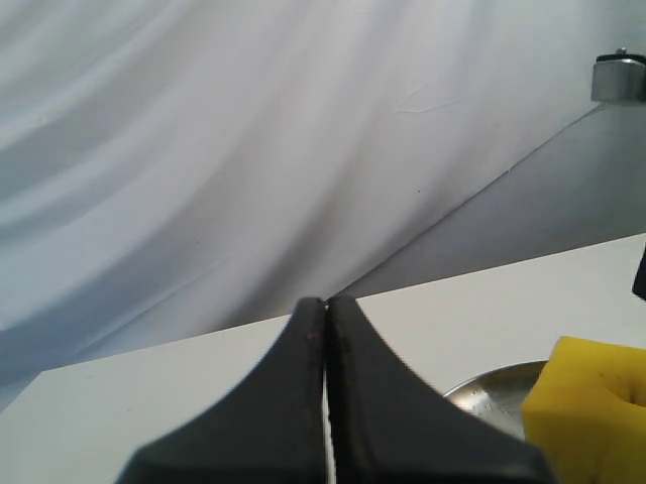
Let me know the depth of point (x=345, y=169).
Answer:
0.683 metres
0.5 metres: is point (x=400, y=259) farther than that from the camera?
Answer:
yes
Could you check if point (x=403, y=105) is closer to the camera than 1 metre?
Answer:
yes
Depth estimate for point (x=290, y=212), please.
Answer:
0.699 metres
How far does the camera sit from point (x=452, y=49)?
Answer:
0.643 metres
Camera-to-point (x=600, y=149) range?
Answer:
0.699 metres
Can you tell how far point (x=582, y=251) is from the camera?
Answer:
0.488 metres
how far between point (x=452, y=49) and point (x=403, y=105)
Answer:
0.092 metres
